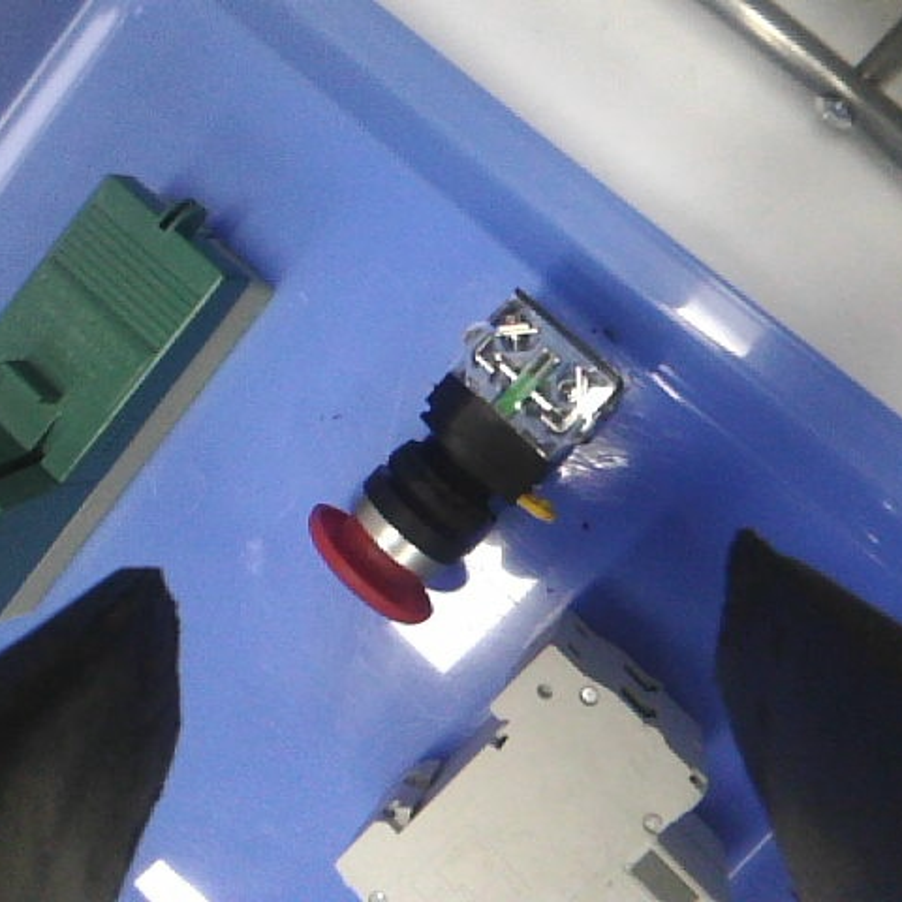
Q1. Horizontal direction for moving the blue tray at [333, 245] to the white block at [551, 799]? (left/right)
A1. Right

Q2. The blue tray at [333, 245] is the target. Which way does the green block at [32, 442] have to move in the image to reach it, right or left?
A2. Right

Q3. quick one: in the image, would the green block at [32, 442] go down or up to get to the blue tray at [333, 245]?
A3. Up

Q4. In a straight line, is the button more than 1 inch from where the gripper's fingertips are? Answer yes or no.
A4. Yes

